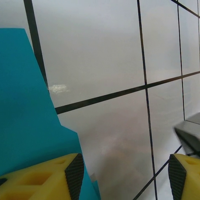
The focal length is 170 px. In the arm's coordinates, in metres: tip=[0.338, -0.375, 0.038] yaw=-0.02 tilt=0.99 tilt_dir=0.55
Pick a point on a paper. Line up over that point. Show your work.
Paper: pixel (20, 108)
Where the gripper would land: (91, 151)
Gap right in the picture ≈ -0.045 m
Gap up in the picture ≈ 0.030 m
Picture right, in the arm's axes = (cos(yaw), sin(yaw)) = (cos(-0.02), sin(-0.02)) = (1.000, -0.020)
Picture up, in the arm's axes = (-sin(yaw), cos(yaw)) = (0.020, 1.000)
Move = gap right * picture right + gap up * picture up = -0.045 * (1.000, -0.020) + 0.030 * (0.020, 1.000) = (-0.044, 0.031) m
Goal = tip + move = (0.338, -0.375) + (-0.044, 0.031) = (0.294, -0.344) m
Distance to move = sqrt((-0.044)^2 + 0.031^2) = 0.054 m
Already lined up (within 0.02 m)? 0.054 >= 0.02, so no
